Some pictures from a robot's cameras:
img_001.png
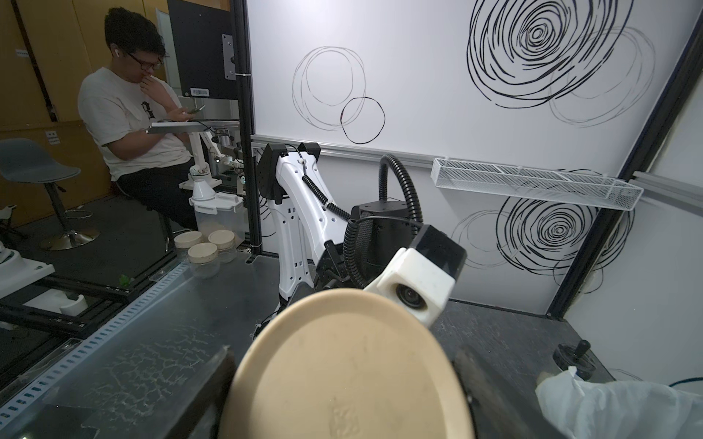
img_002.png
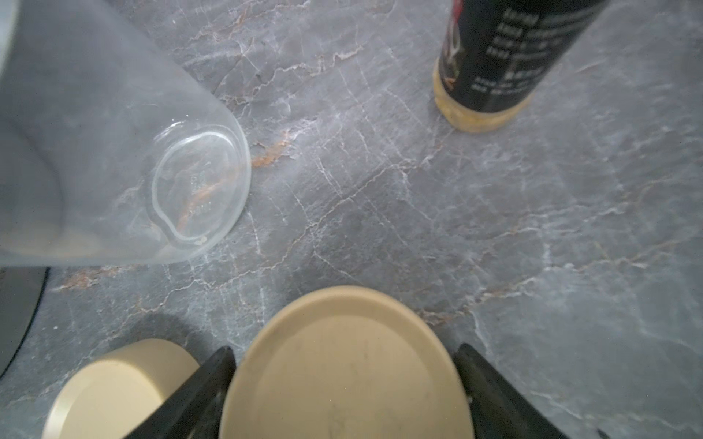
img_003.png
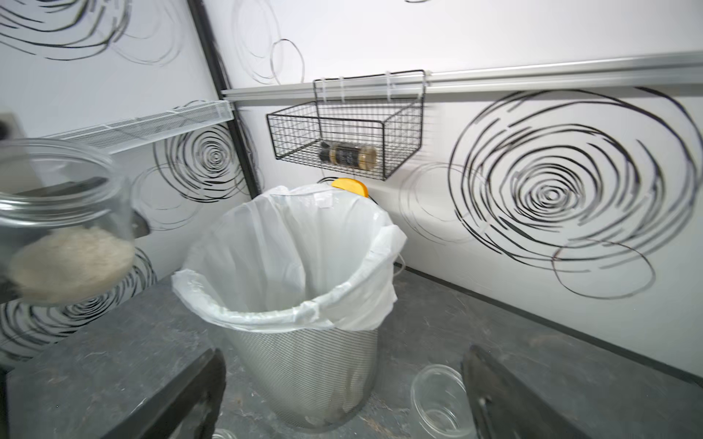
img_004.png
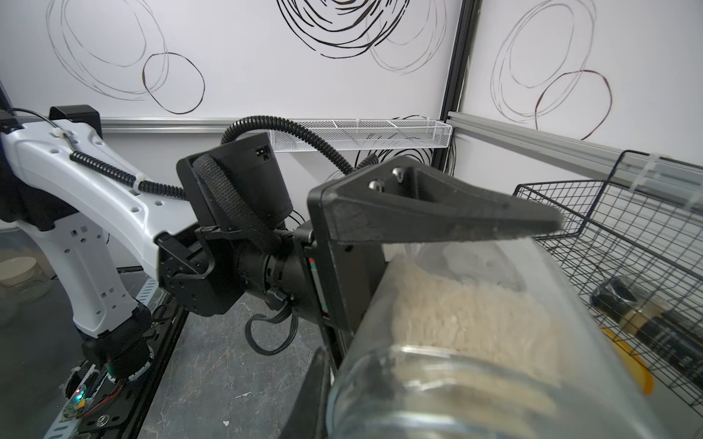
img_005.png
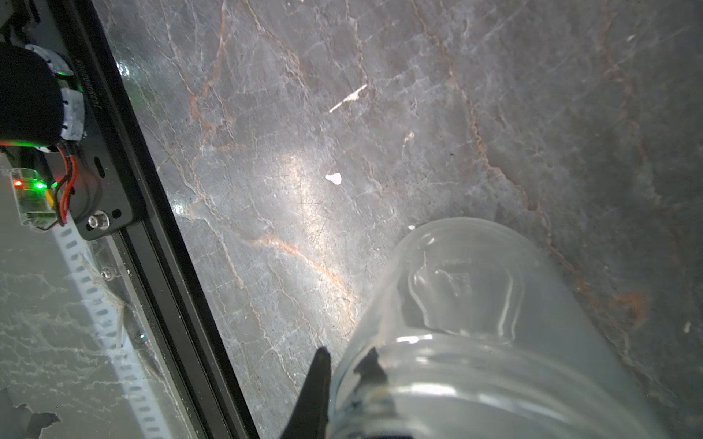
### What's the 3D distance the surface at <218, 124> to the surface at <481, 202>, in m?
0.177

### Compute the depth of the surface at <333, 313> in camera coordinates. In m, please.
0.176

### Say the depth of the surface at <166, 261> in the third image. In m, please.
0.797

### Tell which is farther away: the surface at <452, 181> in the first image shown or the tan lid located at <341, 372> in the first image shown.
surface at <452, 181> in the first image shown

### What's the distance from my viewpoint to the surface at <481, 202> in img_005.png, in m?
0.139

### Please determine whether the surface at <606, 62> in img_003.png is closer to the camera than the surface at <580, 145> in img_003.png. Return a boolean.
True

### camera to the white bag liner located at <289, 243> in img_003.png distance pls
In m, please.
0.442

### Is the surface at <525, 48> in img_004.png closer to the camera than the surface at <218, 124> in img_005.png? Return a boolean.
False

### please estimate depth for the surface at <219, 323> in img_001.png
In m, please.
0.620

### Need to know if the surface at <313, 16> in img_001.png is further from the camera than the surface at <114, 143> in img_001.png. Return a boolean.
False

